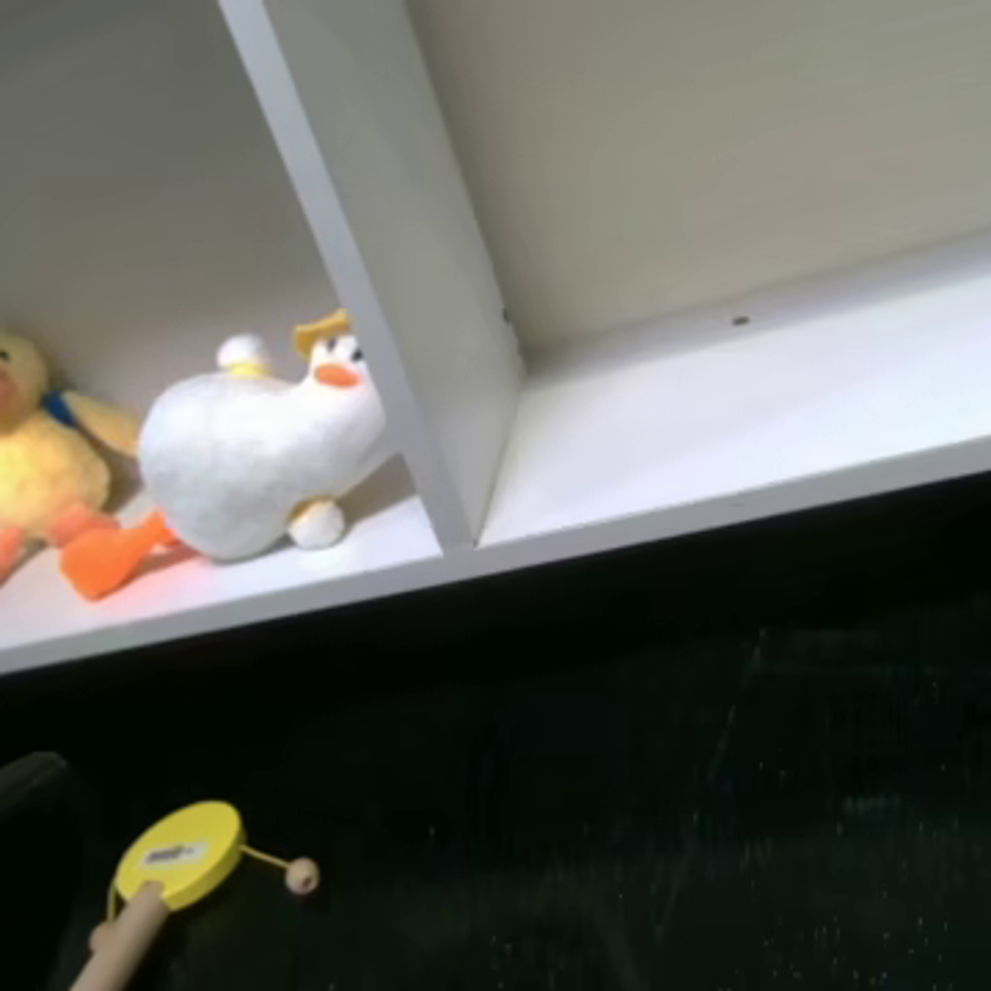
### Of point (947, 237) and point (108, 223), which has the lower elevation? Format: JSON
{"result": "point (947, 237)"}

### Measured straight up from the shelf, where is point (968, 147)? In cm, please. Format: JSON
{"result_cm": 4.1}

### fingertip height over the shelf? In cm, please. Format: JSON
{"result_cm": 8.4}

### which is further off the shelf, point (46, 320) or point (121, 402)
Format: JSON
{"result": "point (46, 320)"}

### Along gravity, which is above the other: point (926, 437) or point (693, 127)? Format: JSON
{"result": "point (693, 127)"}

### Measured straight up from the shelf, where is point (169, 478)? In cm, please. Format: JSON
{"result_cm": 4.6}

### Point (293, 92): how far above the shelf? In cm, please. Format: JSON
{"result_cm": 15.7}

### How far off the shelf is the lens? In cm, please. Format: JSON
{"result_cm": 15.4}

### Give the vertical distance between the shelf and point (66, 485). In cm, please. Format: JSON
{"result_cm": 2.7}

